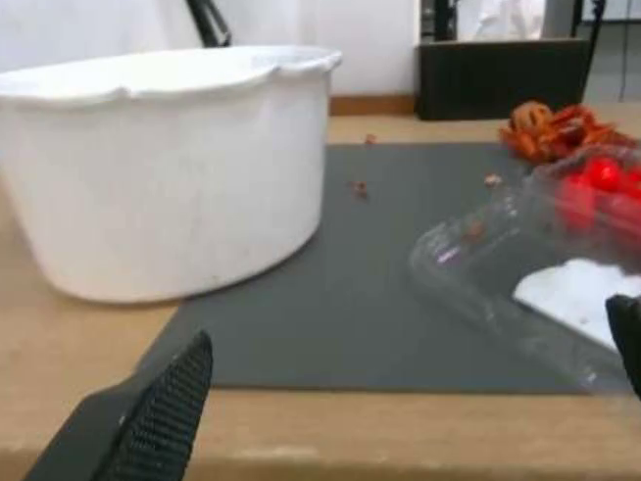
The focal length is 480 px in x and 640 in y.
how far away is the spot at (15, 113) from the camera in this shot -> 237 millimetres
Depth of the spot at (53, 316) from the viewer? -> 290 millimetres
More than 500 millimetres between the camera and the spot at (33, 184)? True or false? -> false
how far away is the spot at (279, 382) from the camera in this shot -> 212 millimetres
